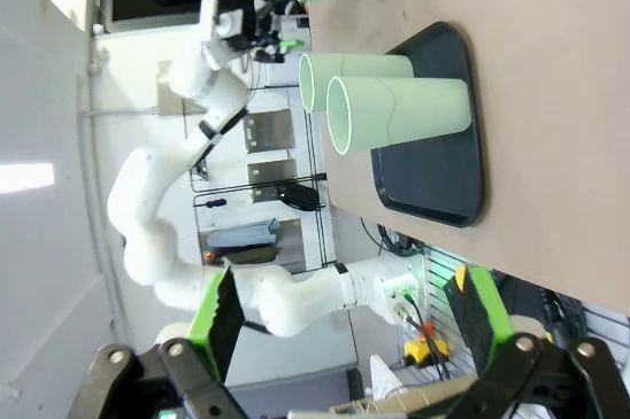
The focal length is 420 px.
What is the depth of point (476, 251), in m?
0.504
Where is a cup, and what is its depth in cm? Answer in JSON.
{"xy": [374, 111], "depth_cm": 42.8}
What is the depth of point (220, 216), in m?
4.190
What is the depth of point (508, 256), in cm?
44.1
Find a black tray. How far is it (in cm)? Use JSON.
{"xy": [429, 179], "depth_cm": 60.6}
